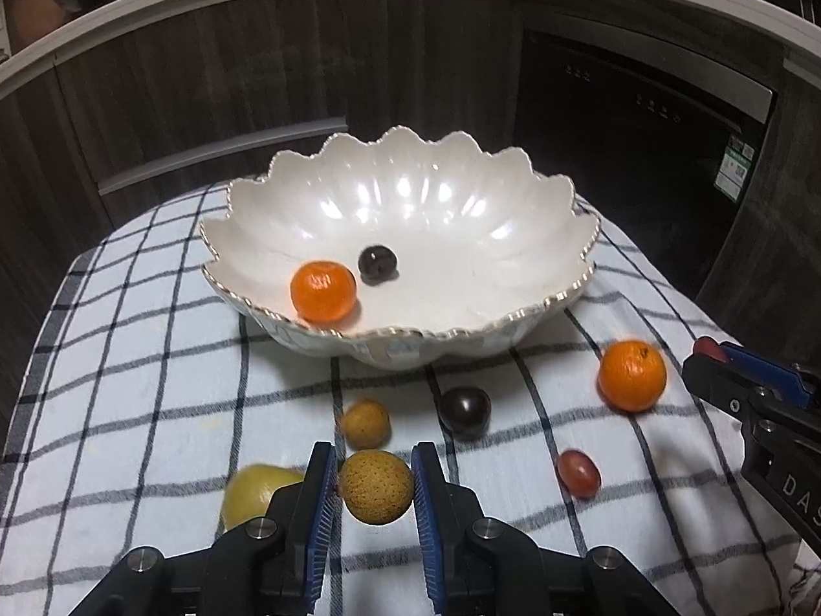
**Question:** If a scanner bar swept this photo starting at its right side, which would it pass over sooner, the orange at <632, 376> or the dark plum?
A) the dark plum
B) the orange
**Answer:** B)

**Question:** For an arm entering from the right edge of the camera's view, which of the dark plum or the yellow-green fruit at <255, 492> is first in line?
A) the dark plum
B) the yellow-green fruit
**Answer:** A)

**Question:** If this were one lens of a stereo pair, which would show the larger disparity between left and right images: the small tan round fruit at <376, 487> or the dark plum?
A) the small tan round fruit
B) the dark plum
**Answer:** A)

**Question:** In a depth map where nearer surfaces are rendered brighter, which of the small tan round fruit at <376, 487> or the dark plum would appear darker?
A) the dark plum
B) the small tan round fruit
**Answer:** A)

